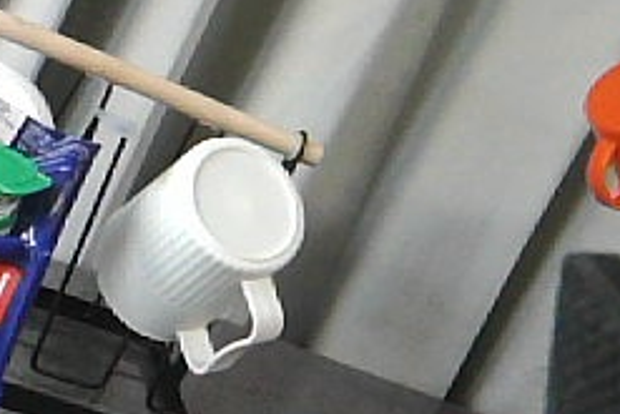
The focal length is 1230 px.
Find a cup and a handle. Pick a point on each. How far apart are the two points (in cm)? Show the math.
Cup: pixel (192, 252), depth ≈ 60.3 cm
Handle: pixel (264, 307), depth ≈ 60.6 cm
Offset in the image plane ≈ 4.5 cm
Depth offset = 60.6 - 60.3 = 0.3 cm
Straight-line distance = sqrt(offset in the image plane^2 + depth offset^2) = sqrt(4.5^2 + 0.3^2) = 4.5 cm
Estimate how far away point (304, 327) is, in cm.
89.1
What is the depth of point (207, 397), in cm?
74.1
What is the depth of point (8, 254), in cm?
36.0
